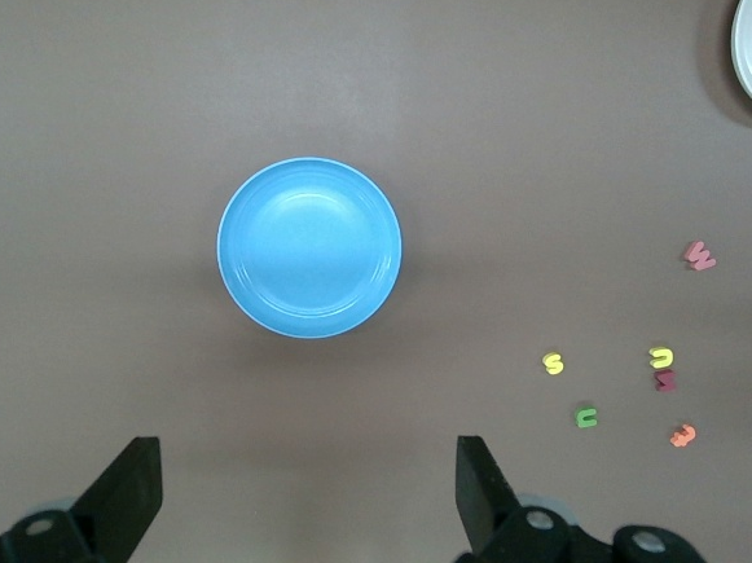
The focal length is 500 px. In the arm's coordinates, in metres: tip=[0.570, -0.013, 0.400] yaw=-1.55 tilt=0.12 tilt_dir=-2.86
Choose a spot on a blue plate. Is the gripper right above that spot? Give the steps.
Blue plate: at (311, 247)
Going straight down, the gripper lands at: (320, 239)
Offset right in the image ≈ -0.010 m
Offset up in the image ≈ -0.009 m
Image right, in the arm's axes = (cos(yaw), sin(yaw)) = (cos(-1.55), sin(-1.55)) = (0.021, -1.000)
Image up, in the arm's axes = (-sin(yaw), cos(yaw)) = (1.000, 0.021)
Move = offset right × image right + offset up × image up = -0.010 × (0.021, -1.000) + (-0.009) × (1.000, 0.021) = (-0.009, 0.010) m
Goal = tip + move = (0.570, -0.013) + (-0.009, 0.010) = (0.561, -0.003) m
Distance to move = √((-0.009)² + 0.010²) = 0.013 m
Lined up (within 0.02 m)? 0.013 < 0.02, so yes
